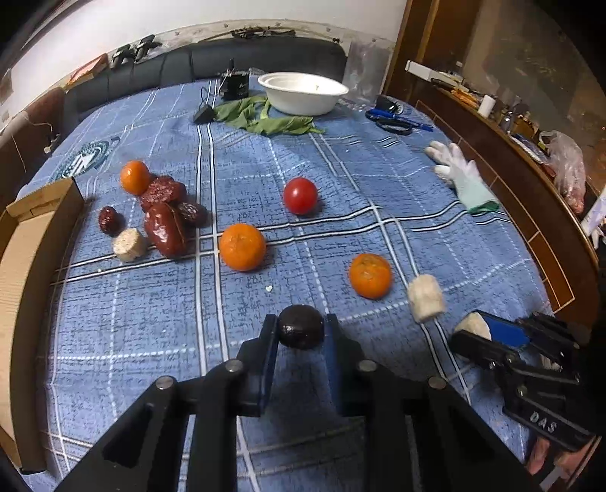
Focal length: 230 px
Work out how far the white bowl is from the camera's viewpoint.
263 mm
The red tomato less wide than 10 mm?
no
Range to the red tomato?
178 mm
